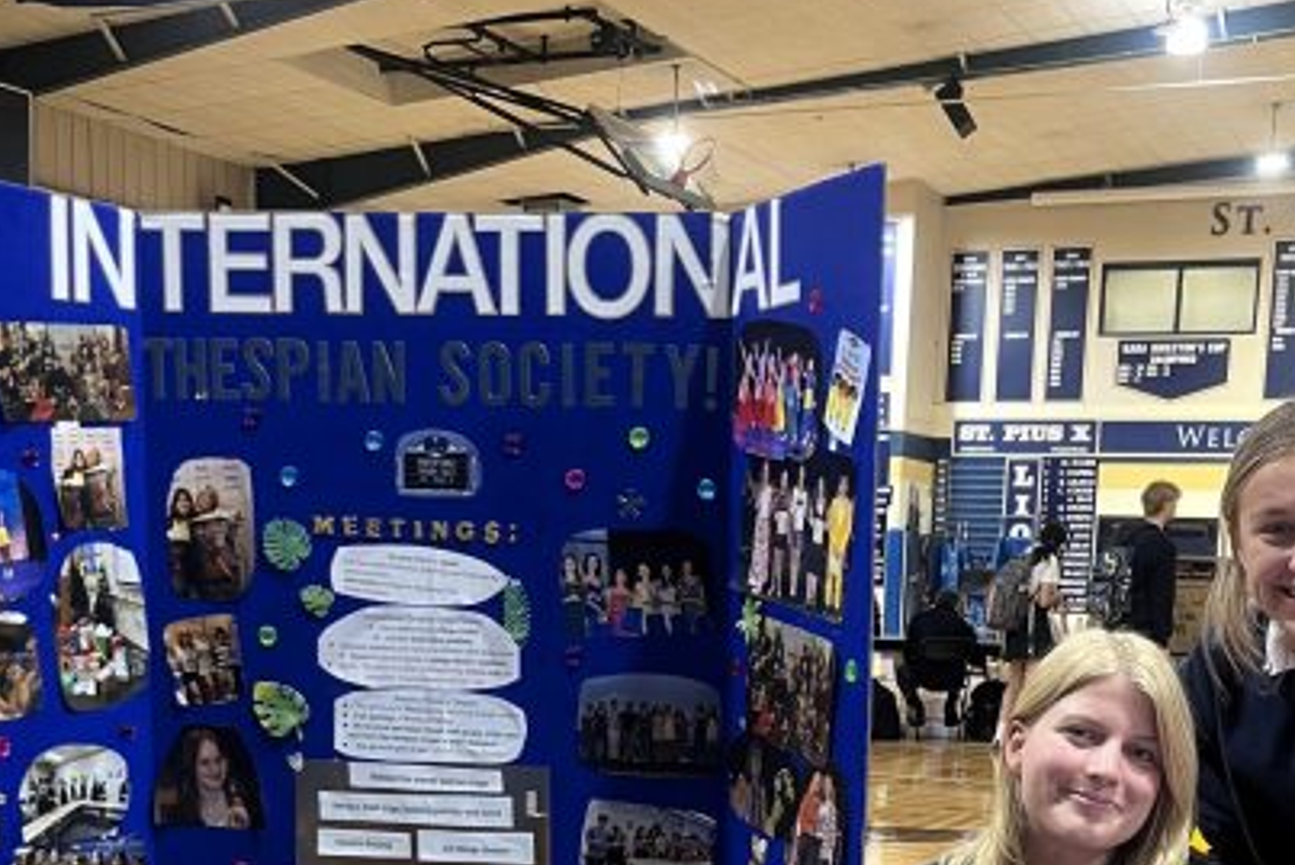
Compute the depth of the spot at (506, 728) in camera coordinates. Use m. 2.38 m
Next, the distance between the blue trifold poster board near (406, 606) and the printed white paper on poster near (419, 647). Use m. 0.04 m
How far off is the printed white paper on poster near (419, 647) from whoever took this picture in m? 2.39 m
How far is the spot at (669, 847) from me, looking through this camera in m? 2.38 m
